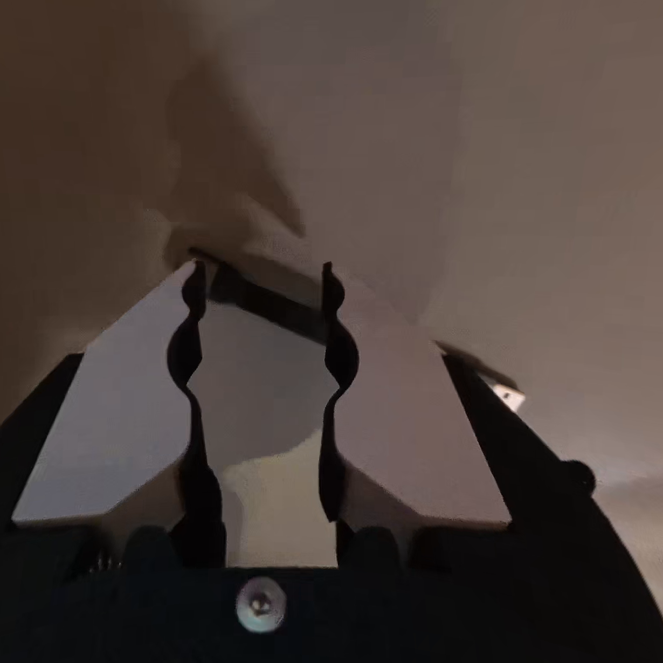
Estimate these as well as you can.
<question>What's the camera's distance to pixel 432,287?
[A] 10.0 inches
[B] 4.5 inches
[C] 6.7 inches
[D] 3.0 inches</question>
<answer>[C]</answer>
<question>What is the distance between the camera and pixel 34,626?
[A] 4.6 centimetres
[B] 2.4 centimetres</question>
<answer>[A]</answer>
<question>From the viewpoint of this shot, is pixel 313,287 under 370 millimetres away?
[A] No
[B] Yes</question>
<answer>[B]</answer>
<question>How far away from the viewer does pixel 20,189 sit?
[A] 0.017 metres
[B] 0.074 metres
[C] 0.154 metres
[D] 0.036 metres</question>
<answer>[C]</answer>
